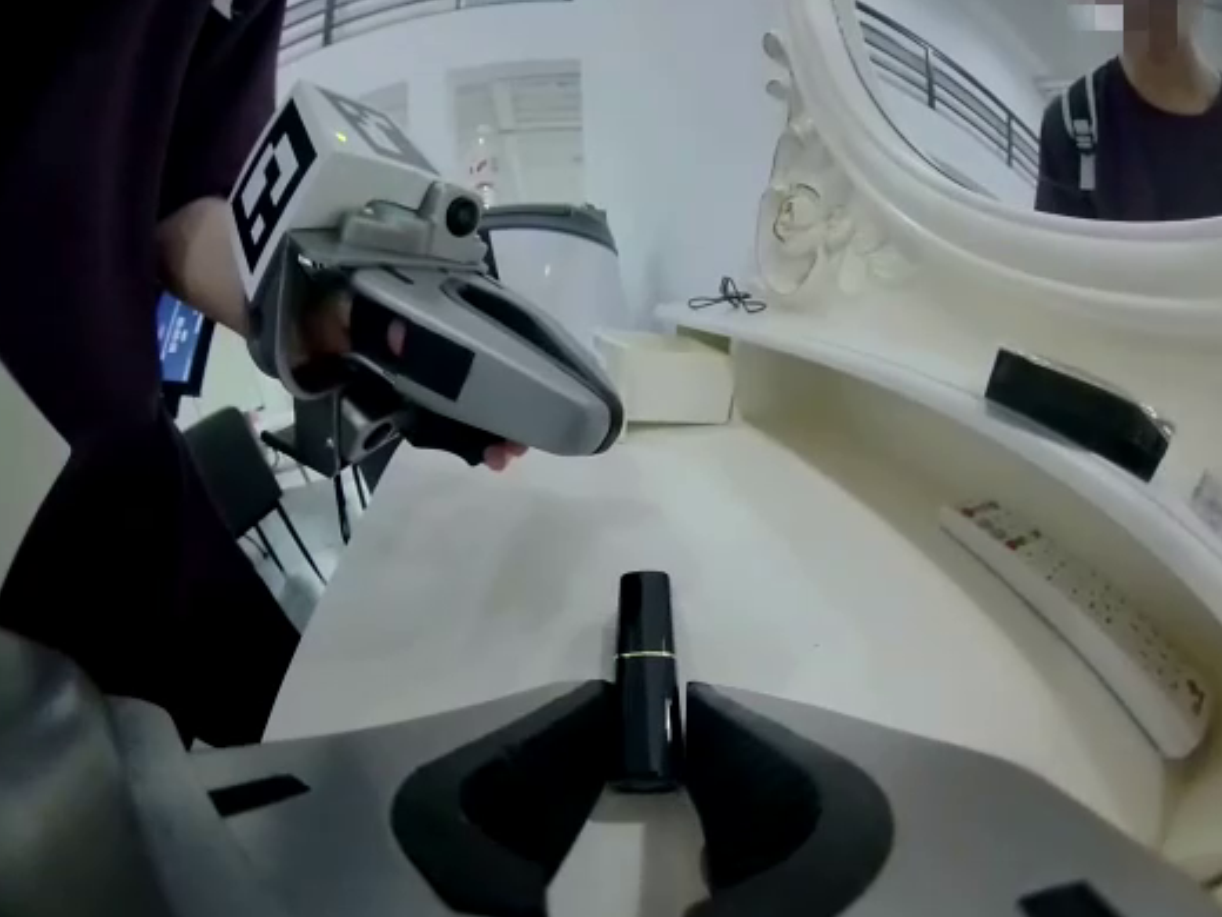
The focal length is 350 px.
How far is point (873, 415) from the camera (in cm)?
26.5
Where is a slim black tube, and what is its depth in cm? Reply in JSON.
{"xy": [647, 690], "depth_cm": 11.0}
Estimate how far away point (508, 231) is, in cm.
51.4
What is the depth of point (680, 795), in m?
0.089
